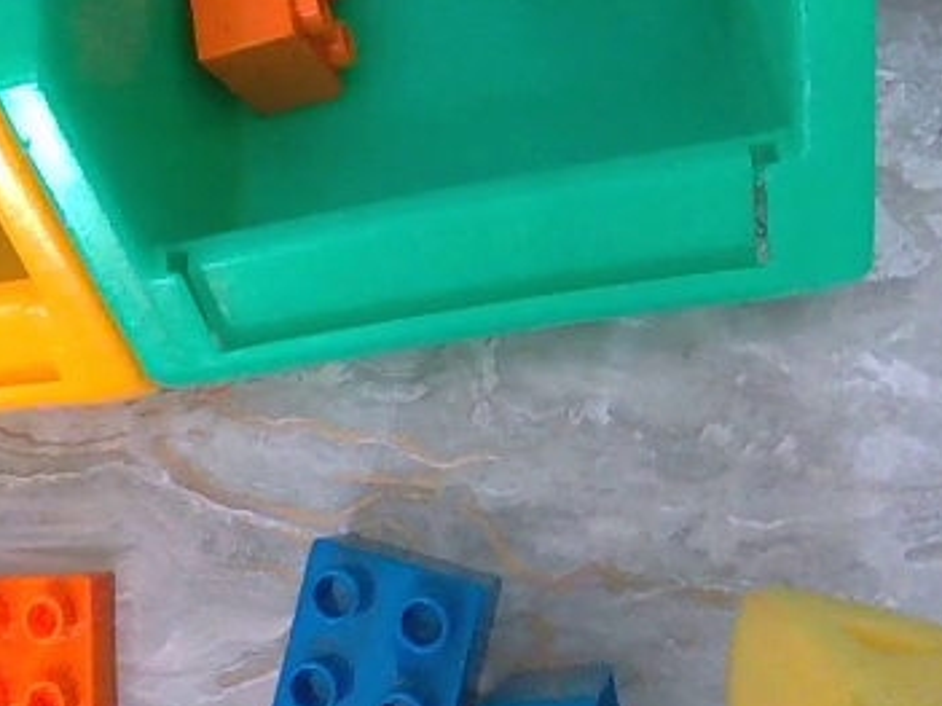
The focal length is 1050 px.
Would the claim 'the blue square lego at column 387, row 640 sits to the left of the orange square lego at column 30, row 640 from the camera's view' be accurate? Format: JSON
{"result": "no"}
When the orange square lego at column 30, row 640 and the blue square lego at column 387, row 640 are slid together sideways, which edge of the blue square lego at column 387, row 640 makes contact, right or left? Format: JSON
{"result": "left"}
